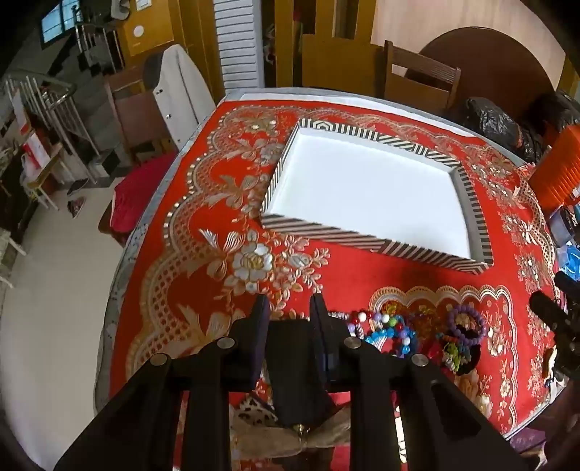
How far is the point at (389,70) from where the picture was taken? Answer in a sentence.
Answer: The point at (389,70) sits 64.7 cm from the camera.
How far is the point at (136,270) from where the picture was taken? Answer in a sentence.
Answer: The point at (136,270) sits 24.9 cm from the camera.
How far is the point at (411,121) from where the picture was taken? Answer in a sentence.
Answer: The point at (411,121) sits 46.1 cm from the camera.
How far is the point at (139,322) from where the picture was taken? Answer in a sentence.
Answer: The point at (139,322) sits 21.4 cm from the camera.
